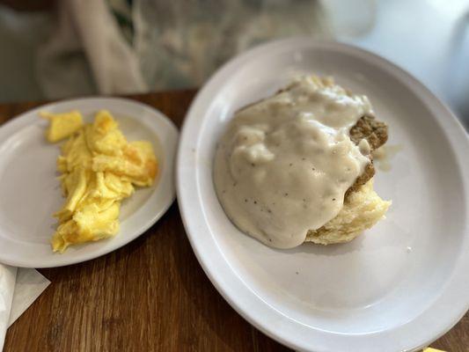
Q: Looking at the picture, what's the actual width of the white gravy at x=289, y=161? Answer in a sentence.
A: I'd estimate 13.8 centimeters.
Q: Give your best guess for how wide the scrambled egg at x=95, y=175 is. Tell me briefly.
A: Just about 7.9 centimeters.
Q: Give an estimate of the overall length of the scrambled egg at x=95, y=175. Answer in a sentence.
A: That's around 11.0 centimeters.
